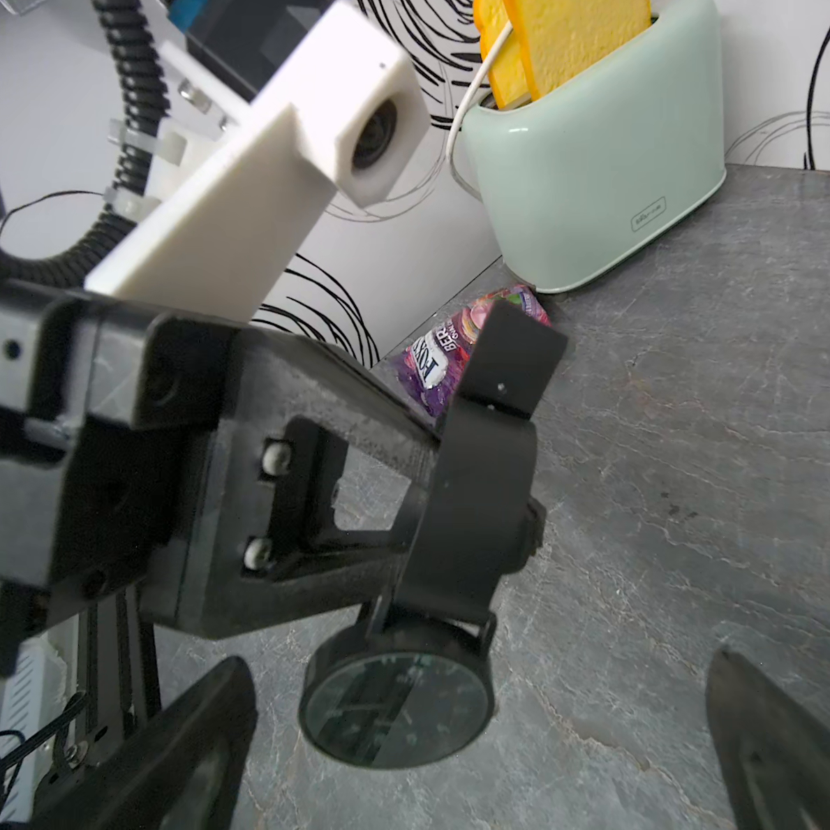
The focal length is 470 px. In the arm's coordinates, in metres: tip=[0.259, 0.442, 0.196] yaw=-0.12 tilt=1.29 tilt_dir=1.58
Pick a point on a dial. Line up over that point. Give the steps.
Dial: pixel (396, 706)
Going straight down, the gripper lands at: (486, 676)
Error right in the picture ≈ -0.019 m
Error up in the picture ≈ -0.003 m
Picture right, in the arm's axes = (cos(yaw), sin(yaw)) = (cos(-0.12), sin(-0.12)) = (0.993, -0.120)
Picture up, in the arm's axes = (-sin(yaw), cos(yaw)) = (0.120, 0.993)
Move = error right × picture right + error up × picture up = -0.019 × (0.993, -0.120) + (-0.003) × (0.120, 0.993) = (-0.019, -0.001) m
New position = tip + move = (0.259, 0.442) + (-0.019, -0.001) = (0.240, 0.441) m
Length of the move = √((-0.019)² + (-0.001)²) = 0.019 m
Lined up to begin with (within 0.02 m)? 0.019 < 0.02, so yes
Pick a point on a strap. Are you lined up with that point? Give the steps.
Strap: pixel (477, 493)
Going straight down, the gripper lands at: (486, 676)
Error right in the picture ≈ 0.008 m
Error up in the picture ≈ 0.024 m
Picture right, in the arm's axes = (cos(yaw), sin(yaw)) = (cos(-0.12), sin(-0.12)) = (0.993, -0.120)
Picture up, in the arm's axes = (-sin(yaw), cos(yaw)) = (0.120, 0.993)
Move = error right × picture right + error up × picture up = 0.008 × (0.993, -0.120) + 0.024 × (0.120, 0.993) = (0.011, 0.023) m
New position = tip + move = (0.259, 0.442) + (0.011, 0.023) = (0.270, 0.465) m
Length of the move = √(0.011² + 0.023²) = 0.025 m
Lined up (within 0.02 m)? 0.025 ≥ 0.02, so no
